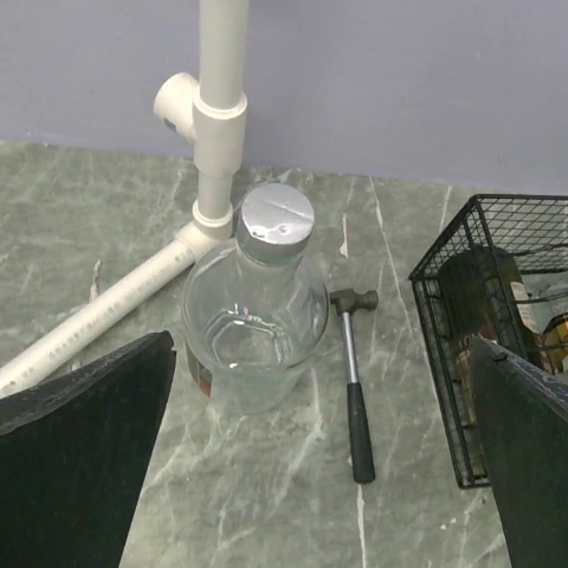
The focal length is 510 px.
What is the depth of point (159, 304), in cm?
43.8
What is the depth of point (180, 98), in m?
0.328
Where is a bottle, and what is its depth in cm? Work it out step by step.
Position in the image: (256, 292)
Edge pixels: (182, 307), (326, 291)
Span in pixels = √((326 - 182)² + (307 - 291)²) = 145 px
Actual span ≈ 8.8 cm
Depth = focal length · actual span / span in pixels = 510 · 8.8 / 145 = 31.0 cm
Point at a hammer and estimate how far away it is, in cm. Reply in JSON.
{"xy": [347, 301], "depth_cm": 46.2}
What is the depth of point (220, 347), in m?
0.304
